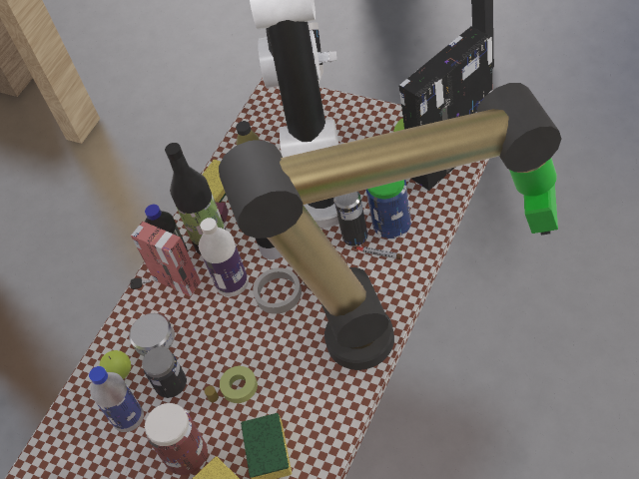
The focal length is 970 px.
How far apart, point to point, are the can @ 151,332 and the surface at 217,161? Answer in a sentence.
The distance is about 1.5 feet.
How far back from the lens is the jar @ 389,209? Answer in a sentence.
It's about 6.3 feet away.
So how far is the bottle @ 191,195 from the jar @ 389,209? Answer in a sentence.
The distance is about 1.3 feet.
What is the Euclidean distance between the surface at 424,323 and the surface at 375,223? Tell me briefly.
Approximately 2.7 feet.
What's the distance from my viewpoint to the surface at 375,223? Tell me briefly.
Around 6.4 feet.
